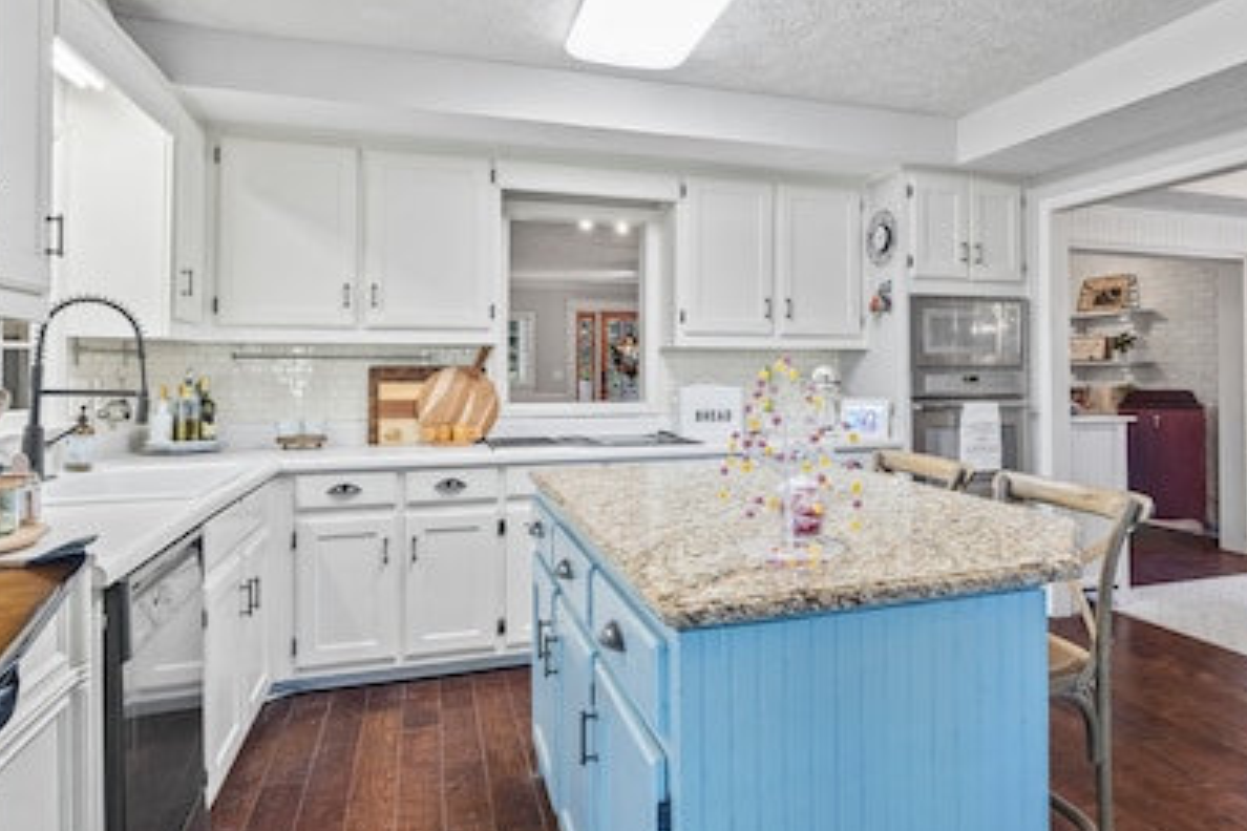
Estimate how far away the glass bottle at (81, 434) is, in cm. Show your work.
Endpoints: (83, 406), (76, 472)
Actual size ~ 21.5 cm
Apparent size = sqrt((83 - 76)**2 + (472 - 406)**2) = 66 px
Focal length ~ 840 px
Depth = focal length * actual size / apparent size = 840 * 21.5 / 66 = 273.6 cm
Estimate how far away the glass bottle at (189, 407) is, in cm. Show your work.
Endpoints: (189, 373), (190, 441)
Actual size ~ 27.3 cm
Apparent size = sqrt((190 - 189)**2 + (441 - 373)**2) = 68 px
Depth = focal length * actual size / apparent size = 840 * 27.3 / 68 = 337.2 cm
